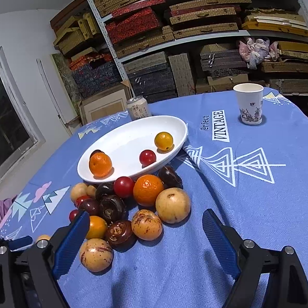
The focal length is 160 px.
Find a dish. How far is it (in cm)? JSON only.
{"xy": [119, 141], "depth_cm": 43.0}
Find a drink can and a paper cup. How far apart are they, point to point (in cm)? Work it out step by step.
Drink can: pixel (137, 108), depth ≈ 43.7 cm
Paper cup: pixel (248, 103), depth ≈ 26.6 cm
Gap across the image ≈ 24.5 cm
Depth gap = 43.7 - 26.6 = 17.1 cm
Straight-line distance = √(gap across the image² + depth gap²) = √(24.5² + 17.1²) = 29.9 cm
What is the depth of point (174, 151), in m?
0.254
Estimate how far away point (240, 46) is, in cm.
81.2
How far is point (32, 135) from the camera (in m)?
1.215
